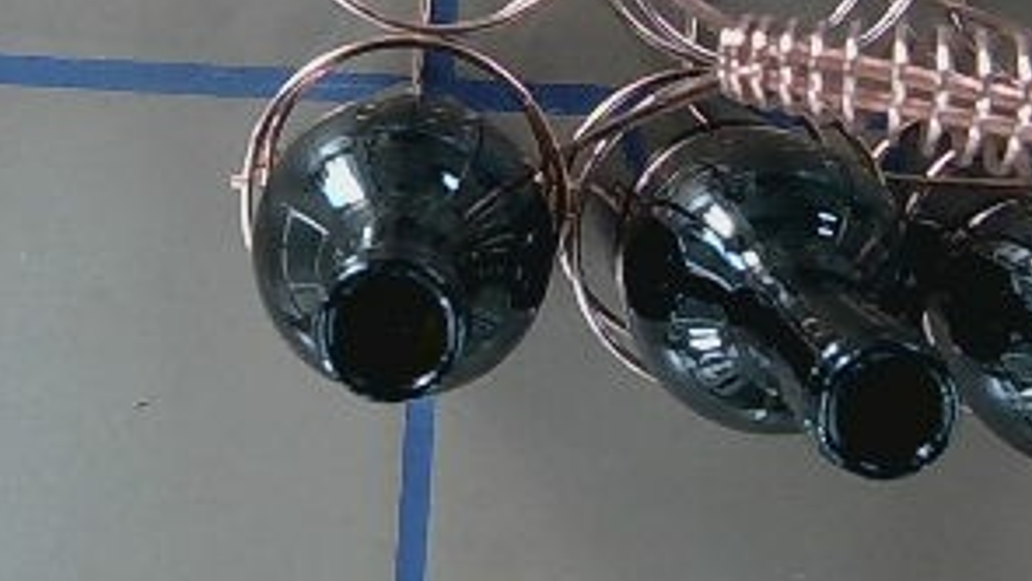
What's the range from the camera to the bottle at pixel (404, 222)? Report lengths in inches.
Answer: In this image, the depth of the bottle at pixel (404, 222) is roughly 13.6 inches.
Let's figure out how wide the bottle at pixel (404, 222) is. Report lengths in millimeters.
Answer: The width of the bottle at pixel (404, 222) is 71 millimeters.
